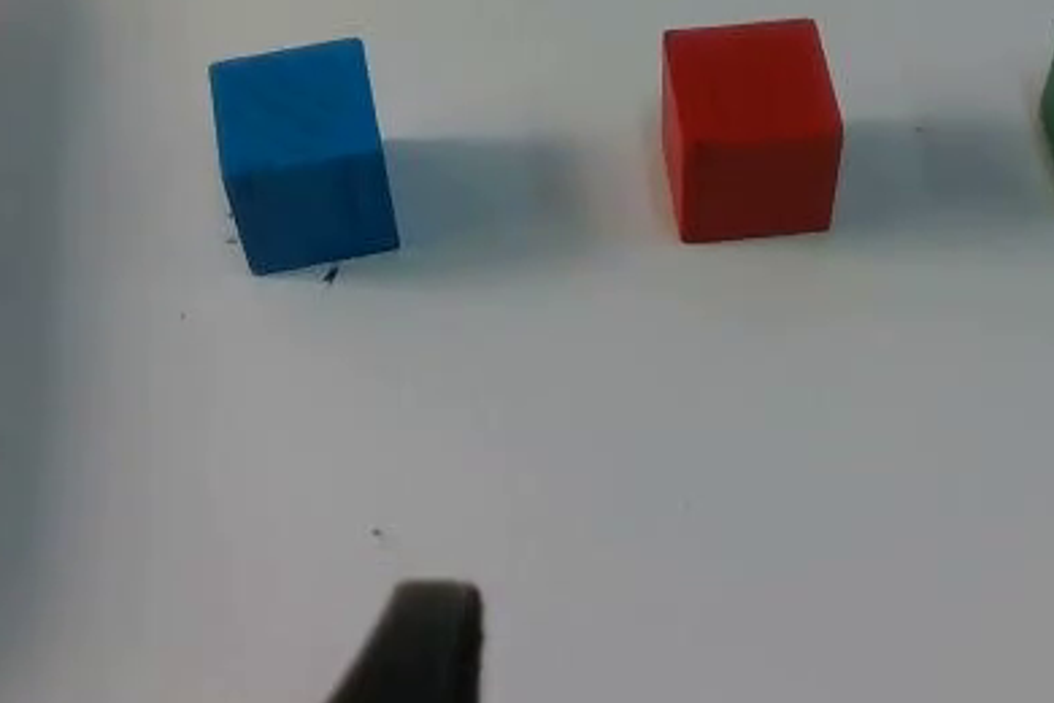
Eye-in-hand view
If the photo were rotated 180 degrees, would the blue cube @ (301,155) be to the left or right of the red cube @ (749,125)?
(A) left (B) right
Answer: (B) right
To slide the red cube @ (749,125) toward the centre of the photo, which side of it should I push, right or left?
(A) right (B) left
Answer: (A) right
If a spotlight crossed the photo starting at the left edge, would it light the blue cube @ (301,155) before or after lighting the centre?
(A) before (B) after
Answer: (A) before
